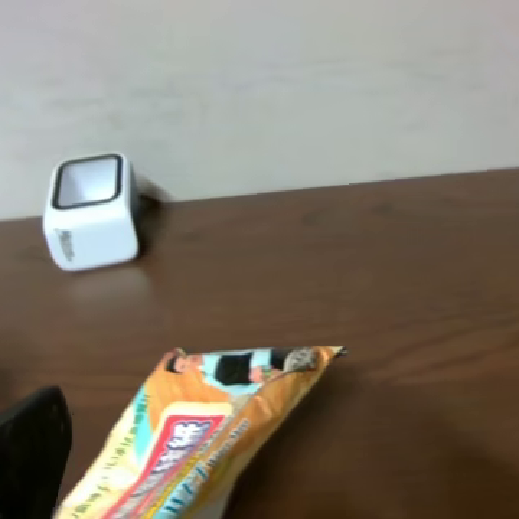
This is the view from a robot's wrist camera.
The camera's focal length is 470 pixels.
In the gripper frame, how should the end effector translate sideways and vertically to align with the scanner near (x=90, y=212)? The sideways and vertical offset from the gripper's axis to the scanner near (x=90, y=212) is 20.8 cm to the left and 8.0 cm down.
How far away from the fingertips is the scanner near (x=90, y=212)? The fingertips are 42.7 cm from the scanner near (x=90, y=212).
